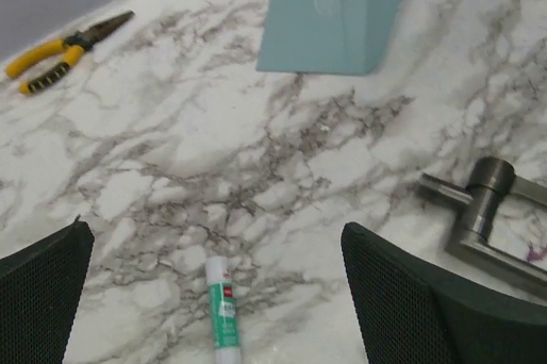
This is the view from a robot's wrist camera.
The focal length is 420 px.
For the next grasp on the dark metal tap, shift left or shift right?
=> right
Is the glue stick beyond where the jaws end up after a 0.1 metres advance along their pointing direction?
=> no
